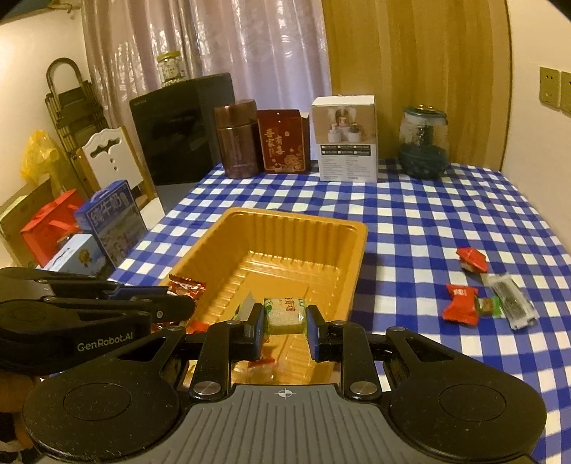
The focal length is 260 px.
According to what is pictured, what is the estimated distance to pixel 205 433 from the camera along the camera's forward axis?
0.04 meters

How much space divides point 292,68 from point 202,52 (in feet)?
1.90

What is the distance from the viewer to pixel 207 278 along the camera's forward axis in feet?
1.15

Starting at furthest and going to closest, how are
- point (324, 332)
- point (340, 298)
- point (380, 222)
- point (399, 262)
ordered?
point (380, 222) > point (399, 262) > point (340, 298) > point (324, 332)

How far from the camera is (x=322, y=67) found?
3.983ft

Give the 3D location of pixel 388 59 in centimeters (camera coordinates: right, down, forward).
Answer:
(25.4, -45.3, 49.2)

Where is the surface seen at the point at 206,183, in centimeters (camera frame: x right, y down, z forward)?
(-20.2, -16.6, 66.8)

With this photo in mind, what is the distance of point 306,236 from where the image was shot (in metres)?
0.38

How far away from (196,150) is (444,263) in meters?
0.83

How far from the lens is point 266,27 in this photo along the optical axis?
1.12 metres

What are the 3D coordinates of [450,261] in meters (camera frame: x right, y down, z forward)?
(0.250, 0.021, 0.345)

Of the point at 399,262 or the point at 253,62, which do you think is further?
the point at 253,62

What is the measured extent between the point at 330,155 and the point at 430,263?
0.33m

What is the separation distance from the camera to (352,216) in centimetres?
47.2

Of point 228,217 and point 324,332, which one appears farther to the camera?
point 228,217

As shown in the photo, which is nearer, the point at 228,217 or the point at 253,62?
the point at 228,217

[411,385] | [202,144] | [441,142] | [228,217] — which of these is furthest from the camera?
[202,144]

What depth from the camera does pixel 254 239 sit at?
0.41 metres

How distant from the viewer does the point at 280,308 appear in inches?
5.50

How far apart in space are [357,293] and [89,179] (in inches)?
54.80

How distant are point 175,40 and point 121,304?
5.924ft

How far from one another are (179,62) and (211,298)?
911mm

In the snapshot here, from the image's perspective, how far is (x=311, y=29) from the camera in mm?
1080
